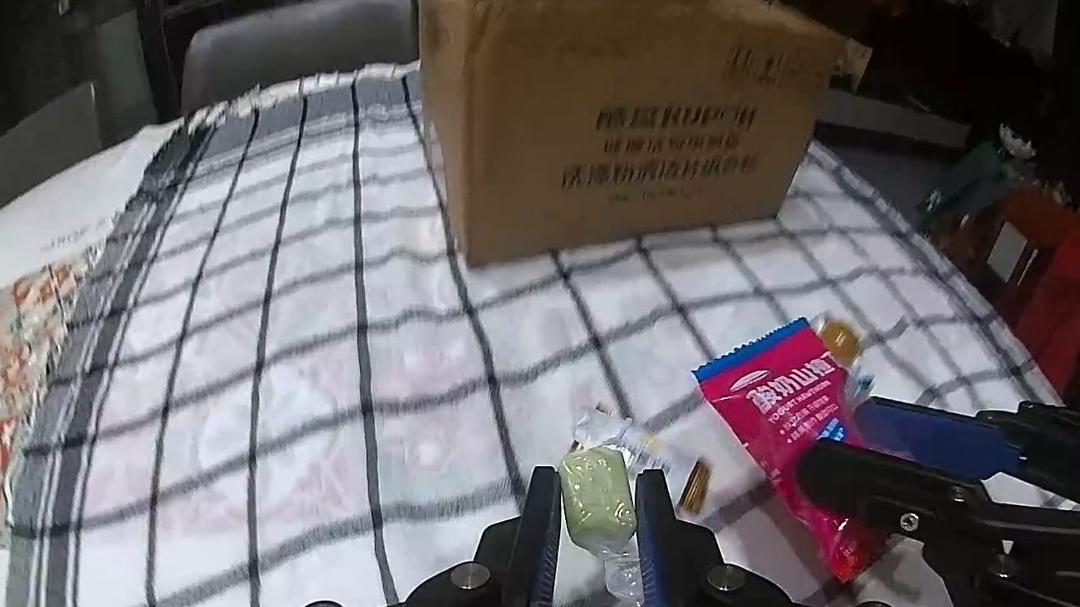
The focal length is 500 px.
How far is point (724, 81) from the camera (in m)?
0.235
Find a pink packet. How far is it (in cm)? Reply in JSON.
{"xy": [780, 389], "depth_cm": 14.2}
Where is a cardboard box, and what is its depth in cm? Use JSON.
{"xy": [601, 104], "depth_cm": 22.1}
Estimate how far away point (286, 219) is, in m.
0.295
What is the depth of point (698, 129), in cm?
25.6
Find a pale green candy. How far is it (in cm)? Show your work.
Pixel: (596, 485)
Opposite edges: (591, 447), (604, 551)
Apparent size = √((604 − 591)² + (551 − 447)²) = 105 px
Real size ≈ 2.6 cm
Depth = focal length × real size ÷ apparent size = 500 × 2.6 ÷ 105 = 12.4 cm
